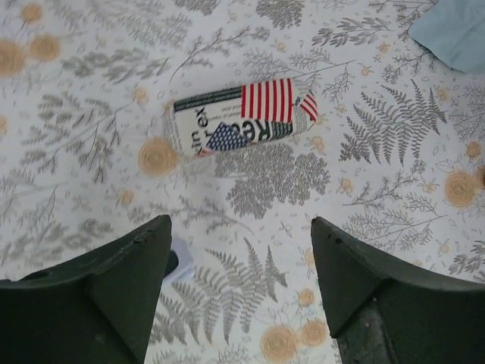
how far away is the cloth at pixel 450,29 from the camera in this shot
(in mm) Reply in plain English.
Roughly 372 millimeters.

The cloth at pixel 450,29 — left of the gripper or not?
No

